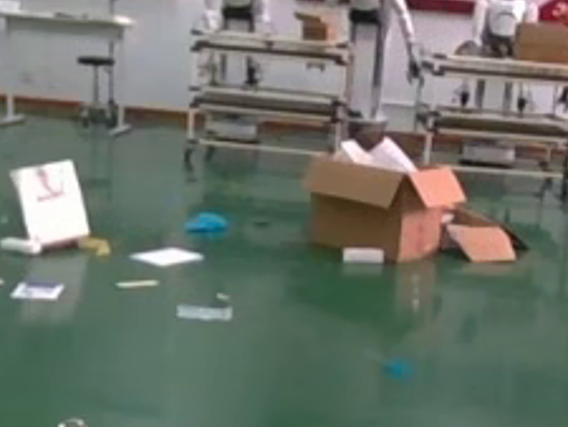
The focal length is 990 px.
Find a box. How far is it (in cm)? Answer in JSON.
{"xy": [364, 205], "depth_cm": 432.4}
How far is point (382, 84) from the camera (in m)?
6.109
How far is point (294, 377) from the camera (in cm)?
301.6
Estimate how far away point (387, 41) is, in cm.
601.4
